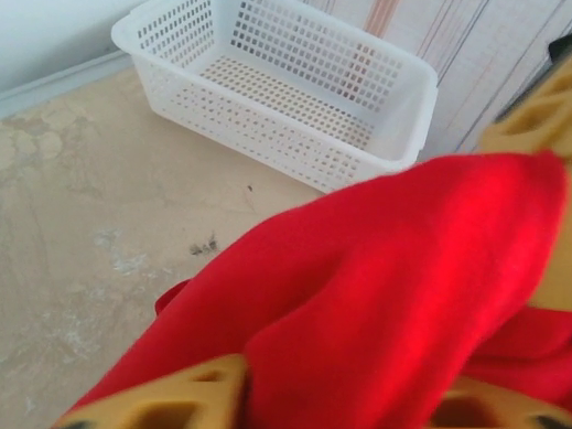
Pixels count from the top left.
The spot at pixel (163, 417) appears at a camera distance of 7.3 centimeters.
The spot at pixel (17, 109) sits 48.9 centimeters from the camera.
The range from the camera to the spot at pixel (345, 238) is 7.1 centimeters.
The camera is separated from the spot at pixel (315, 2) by 63.9 centimeters.
